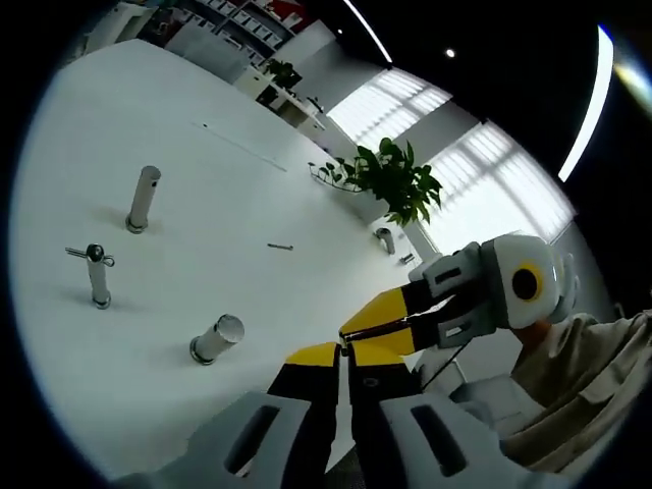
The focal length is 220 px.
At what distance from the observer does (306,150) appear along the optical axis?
0.893 meters

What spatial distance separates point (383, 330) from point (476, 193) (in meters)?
2.592

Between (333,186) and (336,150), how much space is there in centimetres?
286.8

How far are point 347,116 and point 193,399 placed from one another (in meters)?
4.222

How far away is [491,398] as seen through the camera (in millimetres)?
940

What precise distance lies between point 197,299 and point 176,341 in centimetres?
5.0

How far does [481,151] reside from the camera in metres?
2.103

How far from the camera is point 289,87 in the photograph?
9.001ft

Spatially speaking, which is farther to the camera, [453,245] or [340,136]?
[340,136]

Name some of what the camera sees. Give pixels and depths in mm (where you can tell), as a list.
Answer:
- fitted metal pin (97, 273)
- spare cotter pin (280, 248): 323 mm

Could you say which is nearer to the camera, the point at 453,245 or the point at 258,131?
the point at 258,131

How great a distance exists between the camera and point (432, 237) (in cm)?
231.7

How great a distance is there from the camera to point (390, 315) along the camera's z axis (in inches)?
5.45

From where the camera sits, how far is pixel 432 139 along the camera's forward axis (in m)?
2.447

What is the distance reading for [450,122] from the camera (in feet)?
7.636

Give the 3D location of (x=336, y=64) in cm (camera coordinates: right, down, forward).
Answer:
(-10.7, -467.1, 399.8)

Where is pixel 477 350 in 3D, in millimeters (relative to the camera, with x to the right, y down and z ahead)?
(1434, 1075, 1752)

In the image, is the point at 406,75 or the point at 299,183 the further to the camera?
the point at 406,75
